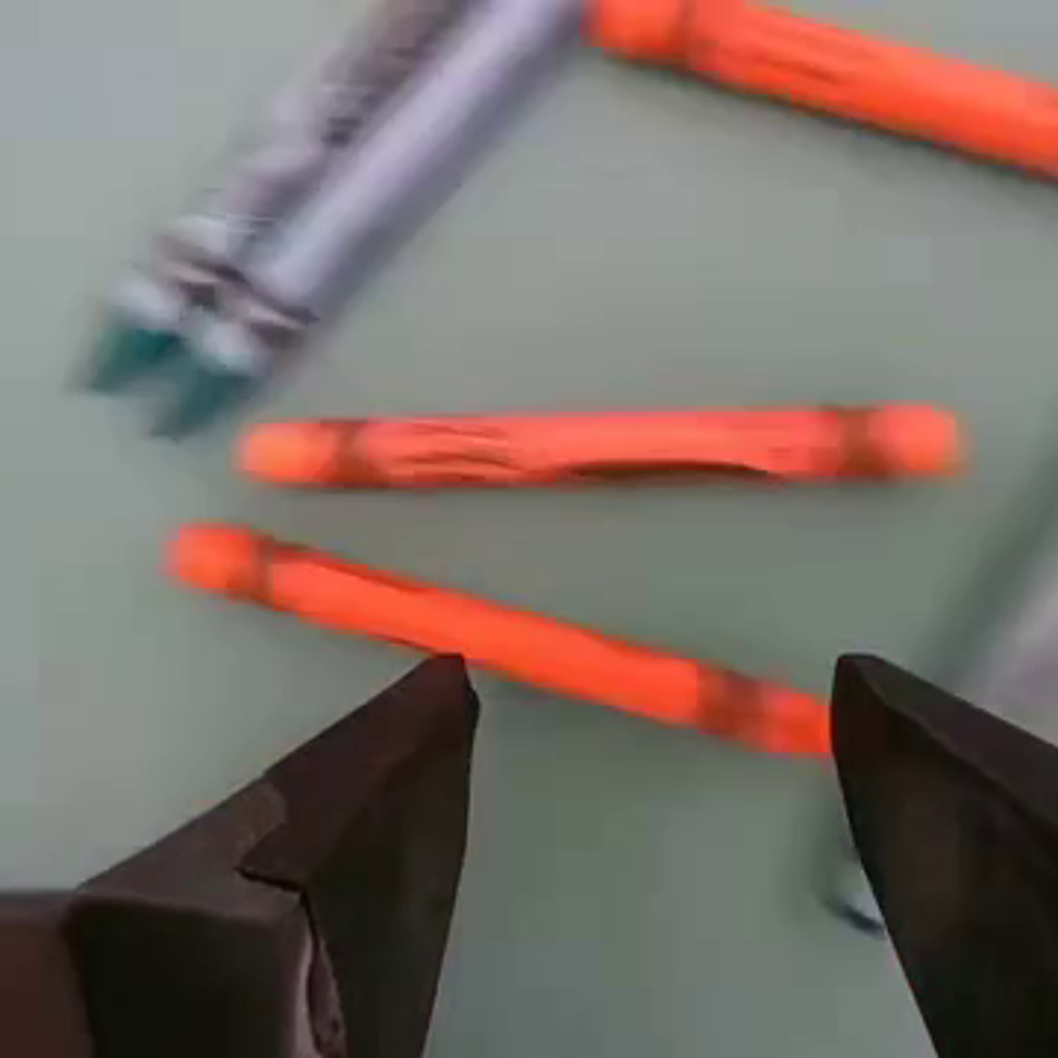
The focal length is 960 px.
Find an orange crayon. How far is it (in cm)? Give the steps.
Position in the image: (794, 442)
Edges: (236, 457), (959, 441)
Span in pixels = sqrt((959 - 236)**2 + (457 - 441)**2) = 723 px
Real span ~ 9.2 cm
Depth = focal length * real span / span in pixels = 960 * 9.2 / 723 = 12.2 cm
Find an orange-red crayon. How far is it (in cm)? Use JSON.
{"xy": [944, 101], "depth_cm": 10.8}
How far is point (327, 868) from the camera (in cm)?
6.2
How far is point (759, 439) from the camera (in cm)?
11.5
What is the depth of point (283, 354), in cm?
12.5
